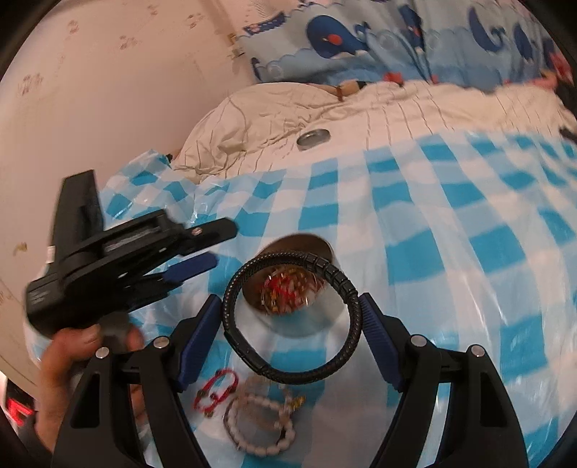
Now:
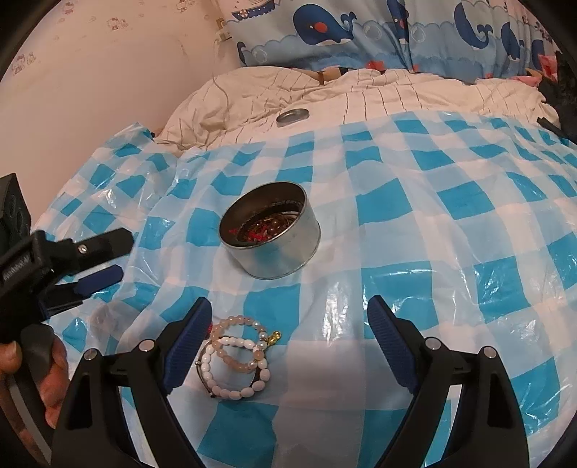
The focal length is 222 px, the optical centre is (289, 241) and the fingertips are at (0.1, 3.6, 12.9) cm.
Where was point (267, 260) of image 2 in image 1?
[292, 324]
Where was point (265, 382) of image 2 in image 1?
[290, 442]
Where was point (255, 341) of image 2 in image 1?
[281, 403]
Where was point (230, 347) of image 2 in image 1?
[256, 405]
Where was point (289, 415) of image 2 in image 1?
out of view
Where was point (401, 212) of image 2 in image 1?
[433, 270]
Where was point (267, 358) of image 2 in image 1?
[292, 420]
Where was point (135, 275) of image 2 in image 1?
[156, 316]
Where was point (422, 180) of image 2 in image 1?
[453, 224]
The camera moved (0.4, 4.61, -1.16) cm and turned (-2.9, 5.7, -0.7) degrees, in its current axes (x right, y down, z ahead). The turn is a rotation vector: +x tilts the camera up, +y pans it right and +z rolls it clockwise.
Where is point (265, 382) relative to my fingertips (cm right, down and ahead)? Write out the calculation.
Match in image 1: (290, 442)
Lens distortion: too large to triangulate
Depth by eye ≈ 14.0 cm
Right of the camera ≈ -1.8 cm
Down from the camera ≈ 10.5 cm
Offset = (right, down, depth) − fingertips = (-1.8, 10.5, 14.0) − (0.1, 3.6, 12.9) = (-1.9, 6.9, 1.1) cm
If I closed now, would that point be between the fingertips? no
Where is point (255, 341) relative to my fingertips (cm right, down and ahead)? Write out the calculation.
Match in image 1: (281, 403)
Lens distortion: too large to triangulate
Depth by eye ≈ 17.2 cm
Right of the camera ≈ -2.9 cm
Down from the camera ≈ 8.4 cm
Offset = (right, down, depth) − fingertips = (-2.9, 8.4, 17.2) − (0.1, 3.6, 12.9) = (-3.0, 4.8, 4.3) cm
If I closed now, would that point be between the fingertips? no
